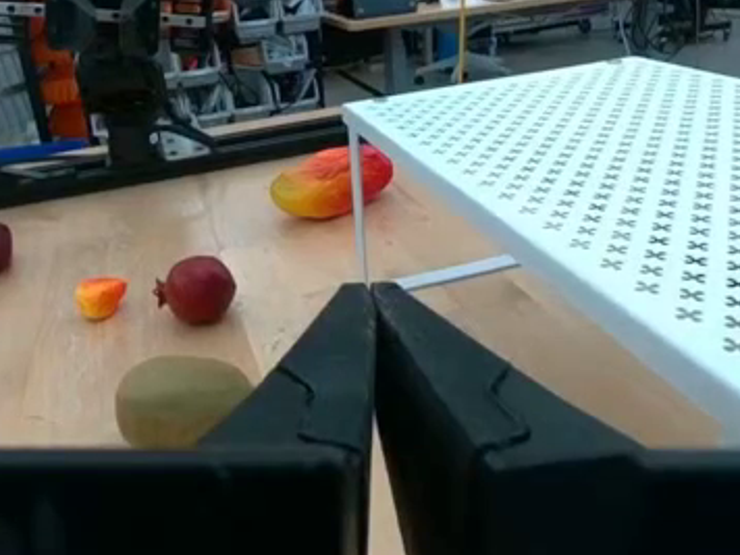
Sideways adjustment for the red fruit at column 198, row 292?
For the red fruit at column 198, row 292: 0.080 m to the left.

Along the approach vector, what's the offset from the TCP to the red fruit at column 198, row 292?
Around 0.303 m forward.

